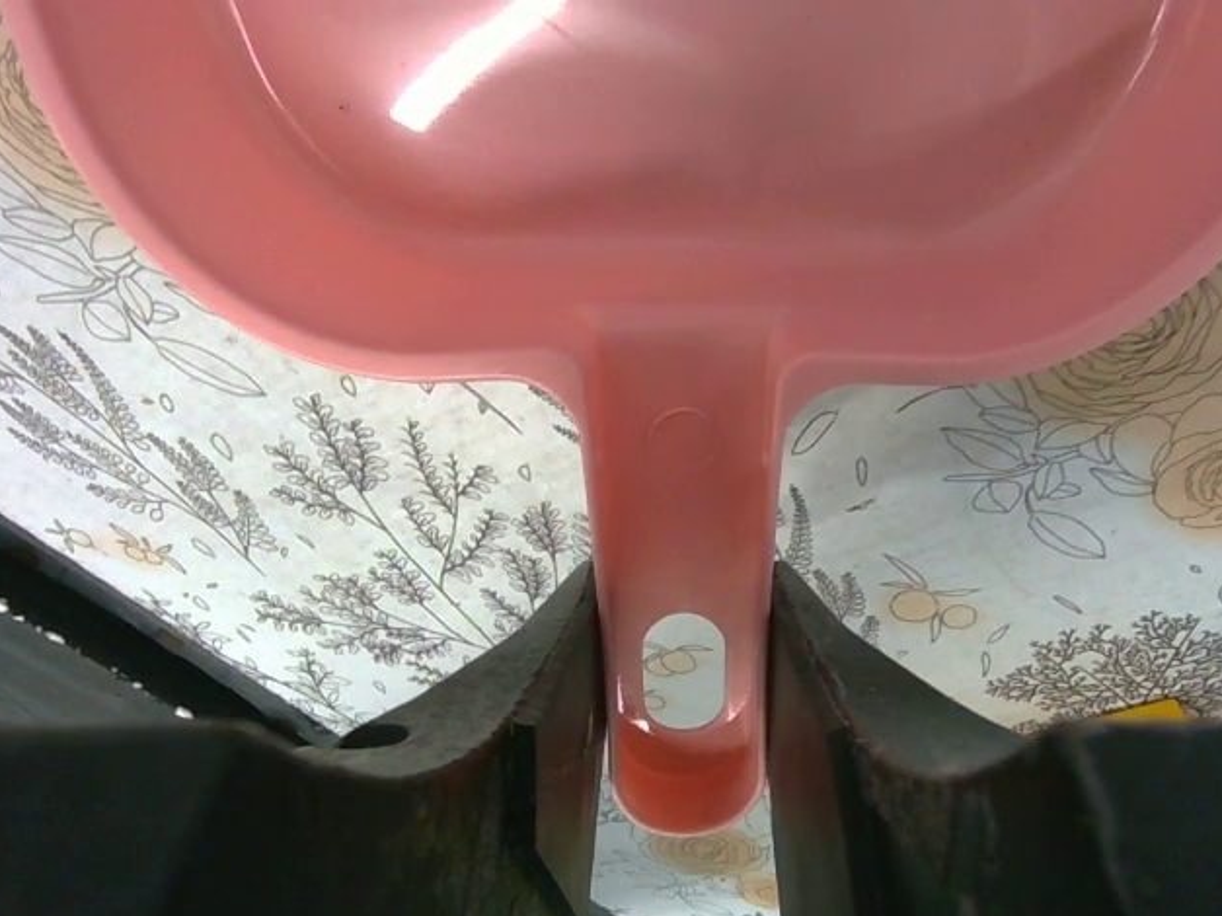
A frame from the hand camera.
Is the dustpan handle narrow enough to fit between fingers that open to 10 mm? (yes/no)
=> No
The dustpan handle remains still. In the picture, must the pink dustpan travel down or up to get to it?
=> Down
